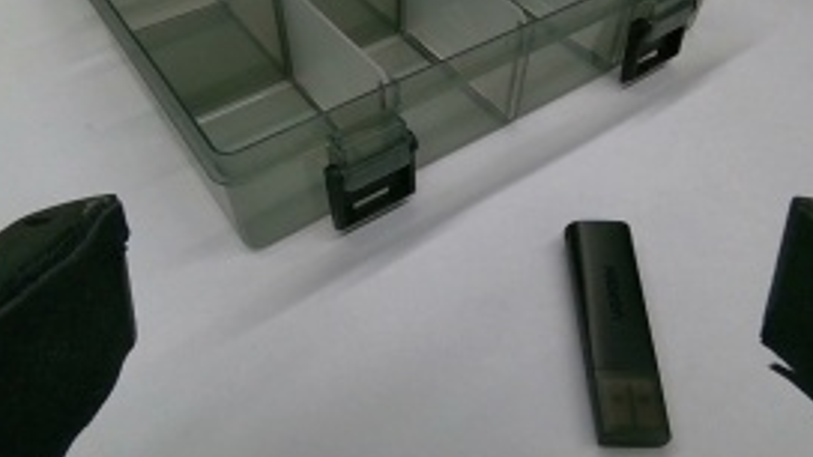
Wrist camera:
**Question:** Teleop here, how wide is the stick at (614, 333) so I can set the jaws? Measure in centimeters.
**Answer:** 1.8 cm

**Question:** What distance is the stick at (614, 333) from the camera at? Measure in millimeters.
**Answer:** 161 mm

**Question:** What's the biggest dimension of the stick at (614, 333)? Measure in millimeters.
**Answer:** 61 mm

